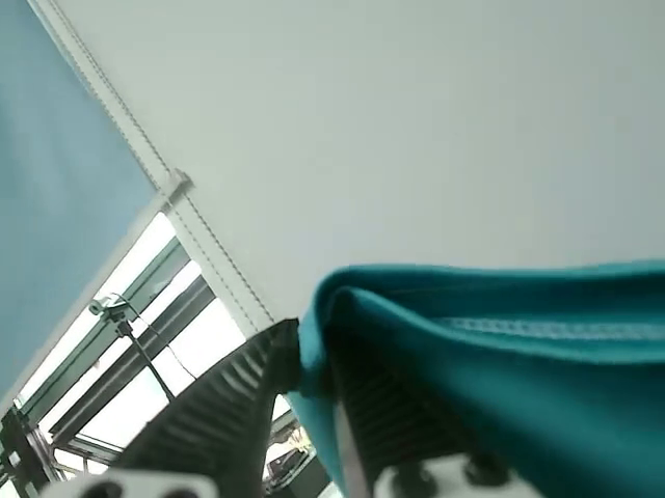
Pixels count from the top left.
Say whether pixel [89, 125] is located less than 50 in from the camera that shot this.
yes
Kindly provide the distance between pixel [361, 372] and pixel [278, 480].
26.6 in
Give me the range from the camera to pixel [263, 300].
24.0 in
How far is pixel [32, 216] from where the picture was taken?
34.8 in
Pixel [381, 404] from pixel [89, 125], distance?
32.5 in
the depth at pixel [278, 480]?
27.7 in
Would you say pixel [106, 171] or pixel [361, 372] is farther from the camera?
pixel [106, 171]
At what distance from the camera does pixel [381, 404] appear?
3.9 in
